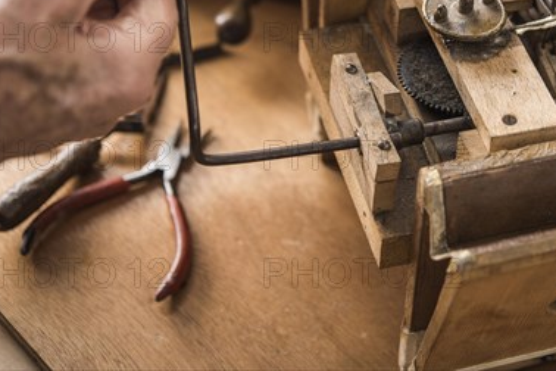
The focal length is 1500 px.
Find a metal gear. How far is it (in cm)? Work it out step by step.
Location: (428, 78)
Edges: (405, 44), (455, 115)
Span in the image = sqrt((455 - 405)^2 + (115 - 44)^2) = 87 px
True span ≈ 4.3 cm
Depth = focal length * true span / span in the image = 1500 * 4.3 / 87 = 74.1 cm
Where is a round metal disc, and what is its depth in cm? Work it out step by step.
Location: (465, 12)
Edges: (422, 6), (505, 19)
Span in the image = sqrt((505 - 422)^2 + (19 - 6)^2) = 84 px
True span ≈ 4.1 cm
Depth = focal length * true span / span in the image = 1500 * 4.1 / 84 = 73.2 cm
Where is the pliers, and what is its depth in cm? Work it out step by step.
Location: (121, 186)
Edges: (34, 218), (180, 205)
Span in the image = sqrt((180 - 34)^2 + (218 - 205)^2) = 147 px
True span ≈ 7.9 cm
Depth = focal length * true span / span in the image = 1500 * 7.9 / 147 = 80.6 cm
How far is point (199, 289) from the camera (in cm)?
78.7
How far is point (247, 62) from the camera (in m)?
0.908
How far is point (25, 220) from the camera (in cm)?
79.8
